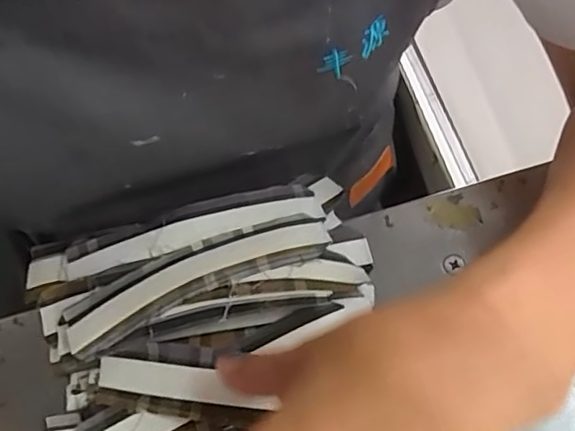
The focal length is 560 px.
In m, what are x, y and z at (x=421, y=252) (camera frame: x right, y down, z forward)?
(0.075, 0.021, 0.310)

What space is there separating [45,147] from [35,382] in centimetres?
12.4

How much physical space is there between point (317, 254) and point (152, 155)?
96 millimetres

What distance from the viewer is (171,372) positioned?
271mm

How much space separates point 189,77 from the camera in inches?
9.86

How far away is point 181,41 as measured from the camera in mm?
227

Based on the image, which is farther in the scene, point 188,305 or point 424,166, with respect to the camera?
point 424,166

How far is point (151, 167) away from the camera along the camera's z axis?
28.6 cm

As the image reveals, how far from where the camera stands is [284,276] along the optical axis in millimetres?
282

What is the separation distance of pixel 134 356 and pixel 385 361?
15.5 centimetres

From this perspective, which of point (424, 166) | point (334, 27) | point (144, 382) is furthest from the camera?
point (424, 166)

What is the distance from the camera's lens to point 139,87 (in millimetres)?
249

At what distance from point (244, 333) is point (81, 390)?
0.089m

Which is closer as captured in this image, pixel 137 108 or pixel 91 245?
pixel 137 108

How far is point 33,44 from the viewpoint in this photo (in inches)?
9.05

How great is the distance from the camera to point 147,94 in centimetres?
25.3

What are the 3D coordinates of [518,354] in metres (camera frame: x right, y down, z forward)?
(0.069, 0.041, 0.161)

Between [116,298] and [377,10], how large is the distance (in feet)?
0.602

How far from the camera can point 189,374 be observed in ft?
0.876

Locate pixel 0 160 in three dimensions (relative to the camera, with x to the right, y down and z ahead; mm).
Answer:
(-131, -25, 267)

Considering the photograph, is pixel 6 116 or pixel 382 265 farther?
pixel 382 265

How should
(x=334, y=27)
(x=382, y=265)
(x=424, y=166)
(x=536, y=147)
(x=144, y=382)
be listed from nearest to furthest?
(x=334, y=27)
(x=144, y=382)
(x=382, y=265)
(x=536, y=147)
(x=424, y=166)
